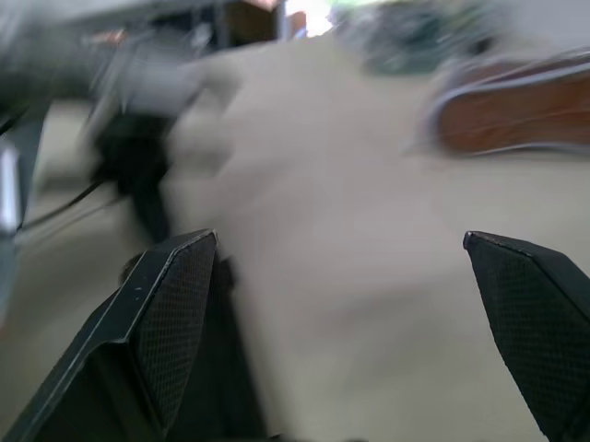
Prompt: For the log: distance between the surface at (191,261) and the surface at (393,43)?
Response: 55.2 cm

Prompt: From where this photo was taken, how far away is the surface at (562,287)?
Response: 6.5 cm

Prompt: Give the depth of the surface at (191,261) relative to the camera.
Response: 8.2 cm

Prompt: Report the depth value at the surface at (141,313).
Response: 6.0 cm

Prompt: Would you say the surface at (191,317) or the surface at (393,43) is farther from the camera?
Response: the surface at (393,43)

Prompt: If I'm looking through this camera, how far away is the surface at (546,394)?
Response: 6.8 cm

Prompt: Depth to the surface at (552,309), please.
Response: 6.6 cm

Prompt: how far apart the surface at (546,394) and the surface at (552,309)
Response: 1.7 cm

